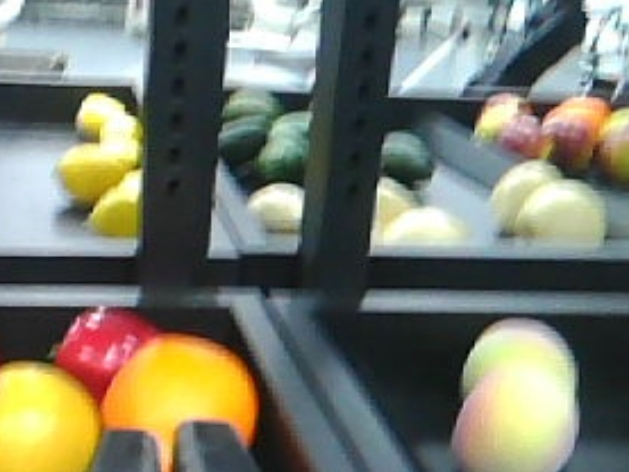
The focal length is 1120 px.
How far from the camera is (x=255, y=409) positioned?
2.322 feet

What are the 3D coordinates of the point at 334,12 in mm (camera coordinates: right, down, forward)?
(14, -158, 799)

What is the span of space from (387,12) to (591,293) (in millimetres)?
335

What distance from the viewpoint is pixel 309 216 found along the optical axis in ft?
2.83

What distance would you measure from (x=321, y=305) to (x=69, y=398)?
24.2 centimetres

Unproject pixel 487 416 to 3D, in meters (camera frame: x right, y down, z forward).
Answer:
(0.103, 0.110, 0.707)

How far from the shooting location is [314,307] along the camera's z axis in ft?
2.68

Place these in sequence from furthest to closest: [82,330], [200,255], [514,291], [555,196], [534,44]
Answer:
[534,44], [555,196], [514,291], [200,255], [82,330]

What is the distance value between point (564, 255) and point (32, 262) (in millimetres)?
441

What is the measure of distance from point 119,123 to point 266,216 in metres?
0.43

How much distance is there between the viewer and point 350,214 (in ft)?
2.74

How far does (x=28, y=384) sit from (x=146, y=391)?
2.70 inches

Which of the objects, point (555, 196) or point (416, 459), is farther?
point (555, 196)

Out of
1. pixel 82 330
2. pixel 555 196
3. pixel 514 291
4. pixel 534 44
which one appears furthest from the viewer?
pixel 534 44

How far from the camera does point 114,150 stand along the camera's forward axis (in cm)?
125.2

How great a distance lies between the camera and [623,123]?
5.060ft

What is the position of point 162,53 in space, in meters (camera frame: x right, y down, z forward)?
(-0.104, -0.126, 0.762)

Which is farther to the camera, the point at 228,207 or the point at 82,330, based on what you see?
the point at 228,207

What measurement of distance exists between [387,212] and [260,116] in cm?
47.9

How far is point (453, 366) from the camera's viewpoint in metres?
0.86

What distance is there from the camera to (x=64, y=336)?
780mm

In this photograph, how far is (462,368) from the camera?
2.820 feet
